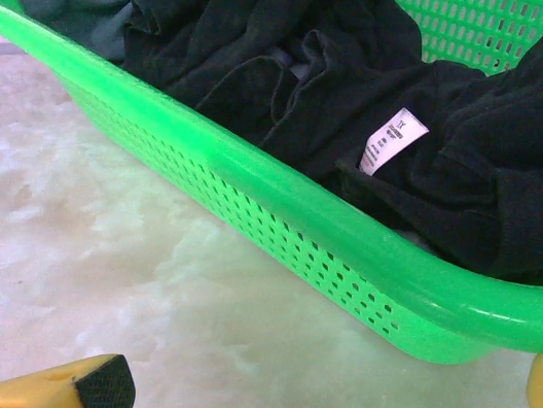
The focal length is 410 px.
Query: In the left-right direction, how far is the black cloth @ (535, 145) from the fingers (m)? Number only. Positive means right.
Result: 0.068
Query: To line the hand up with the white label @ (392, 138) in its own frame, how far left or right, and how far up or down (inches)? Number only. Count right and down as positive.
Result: [1.1, -1.2]
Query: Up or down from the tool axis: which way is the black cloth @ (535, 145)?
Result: up
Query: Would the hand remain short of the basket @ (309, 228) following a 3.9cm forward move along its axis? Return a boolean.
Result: false
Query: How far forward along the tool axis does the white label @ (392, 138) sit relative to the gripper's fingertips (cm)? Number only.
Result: 10.2
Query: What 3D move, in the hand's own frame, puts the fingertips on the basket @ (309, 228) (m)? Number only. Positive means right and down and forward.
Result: [-0.006, -0.023, 0.029]
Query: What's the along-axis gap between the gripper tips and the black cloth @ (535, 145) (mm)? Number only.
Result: 61
